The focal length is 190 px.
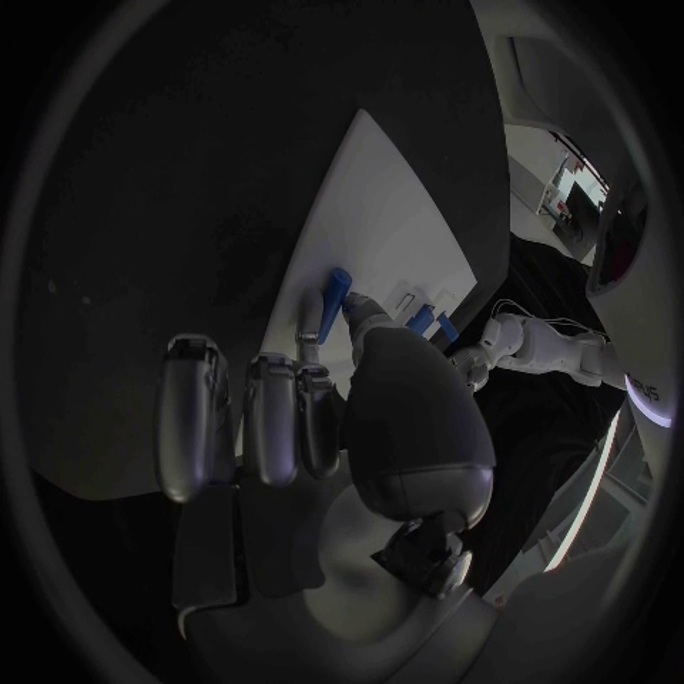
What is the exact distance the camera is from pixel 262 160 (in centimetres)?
6.4

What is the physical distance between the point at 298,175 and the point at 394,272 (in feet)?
0.365

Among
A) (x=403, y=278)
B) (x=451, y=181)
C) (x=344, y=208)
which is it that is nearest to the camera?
(x=344, y=208)

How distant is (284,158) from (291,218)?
2.6 centimetres

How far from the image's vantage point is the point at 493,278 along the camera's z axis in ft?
1.373

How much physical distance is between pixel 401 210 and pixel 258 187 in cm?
9.3

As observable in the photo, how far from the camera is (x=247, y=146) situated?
0.057 m

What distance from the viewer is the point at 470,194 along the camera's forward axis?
140 mm

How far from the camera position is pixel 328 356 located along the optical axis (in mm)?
205

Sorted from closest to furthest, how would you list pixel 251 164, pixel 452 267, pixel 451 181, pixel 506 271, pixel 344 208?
pixel 251 164 → pixel 344 208 → pixel 451 181 → pixel 452 267 → pixel 506 271

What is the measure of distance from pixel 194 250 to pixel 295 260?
0.182 feet

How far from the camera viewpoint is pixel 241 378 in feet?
0.513

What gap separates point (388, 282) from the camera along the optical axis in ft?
0.554

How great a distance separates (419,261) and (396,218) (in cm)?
6.4

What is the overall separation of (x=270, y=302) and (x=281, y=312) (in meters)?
0.011

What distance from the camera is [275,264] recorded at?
0.104 metres

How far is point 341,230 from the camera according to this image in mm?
107

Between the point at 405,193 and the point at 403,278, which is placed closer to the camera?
the point at 405,193

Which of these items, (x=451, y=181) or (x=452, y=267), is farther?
(x=452, y=267)

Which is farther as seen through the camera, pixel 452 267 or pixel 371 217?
pixel 452 267

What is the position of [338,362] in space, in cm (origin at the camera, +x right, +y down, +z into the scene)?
(0.2, 2.0, 22.2)

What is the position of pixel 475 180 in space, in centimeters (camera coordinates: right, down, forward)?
(13.0, -12.1, 12.9)

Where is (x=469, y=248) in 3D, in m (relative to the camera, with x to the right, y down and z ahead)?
(0.182, -0.102, 0.216)
